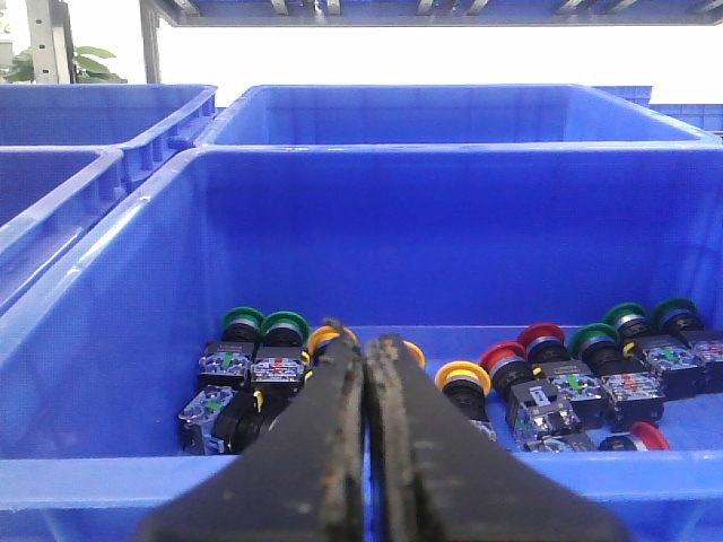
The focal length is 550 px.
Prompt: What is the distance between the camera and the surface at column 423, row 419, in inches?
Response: 3.3 inches

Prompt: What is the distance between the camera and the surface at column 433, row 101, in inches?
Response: 28.5 inches

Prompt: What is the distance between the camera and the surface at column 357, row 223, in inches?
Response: 17.2 inches

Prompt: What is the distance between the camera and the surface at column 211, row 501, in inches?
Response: 2.4 inches

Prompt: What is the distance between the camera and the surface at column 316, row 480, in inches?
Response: 2.6 inches

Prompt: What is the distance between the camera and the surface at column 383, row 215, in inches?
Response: 17.1 inches

